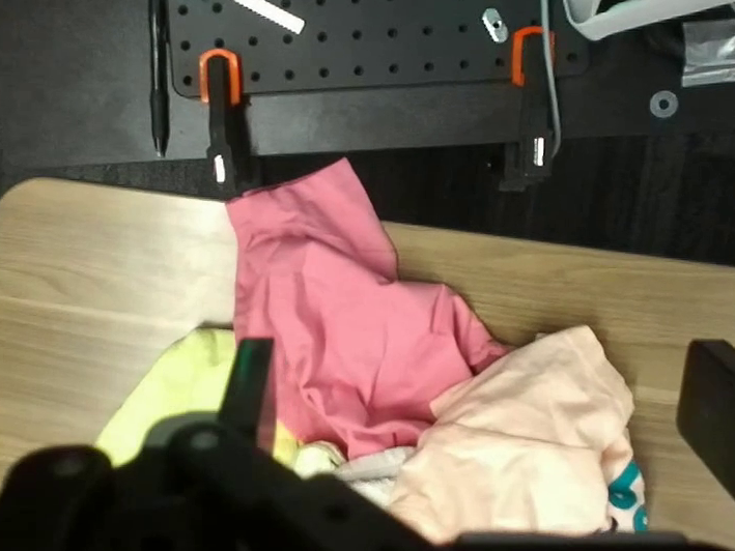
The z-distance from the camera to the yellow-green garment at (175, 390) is sixty-four centimetres.
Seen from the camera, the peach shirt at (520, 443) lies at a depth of fifty-six centimetres.
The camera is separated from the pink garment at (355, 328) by sixty centimetres.
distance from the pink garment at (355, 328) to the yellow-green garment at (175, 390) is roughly seventeen centimetres
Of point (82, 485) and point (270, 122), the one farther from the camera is point (270, 122).
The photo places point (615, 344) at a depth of sixty-three centimetres.
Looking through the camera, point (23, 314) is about sixty-five centimetres away.
